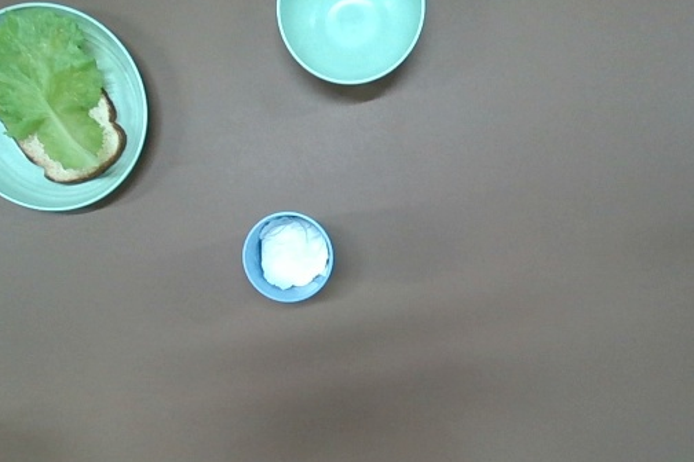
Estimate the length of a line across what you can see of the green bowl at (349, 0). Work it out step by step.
Physical span ≈ 13.3 cm
Edges: (277, 15), (423, 15)
Apparent span = 423 - 277 = 146 px
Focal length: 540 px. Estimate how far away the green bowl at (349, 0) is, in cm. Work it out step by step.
Distance from the camera = focal length * physical span / apparent span = 540 * 13.3 / 146 = 49.2 cm
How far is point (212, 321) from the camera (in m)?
0.577
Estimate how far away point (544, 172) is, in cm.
55.3
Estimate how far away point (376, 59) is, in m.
0.517
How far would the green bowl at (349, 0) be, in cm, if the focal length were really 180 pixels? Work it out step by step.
Distance from the camera = focal length * physical span / apparent span = 180 * 13.3 / 146 = 16.4 cm
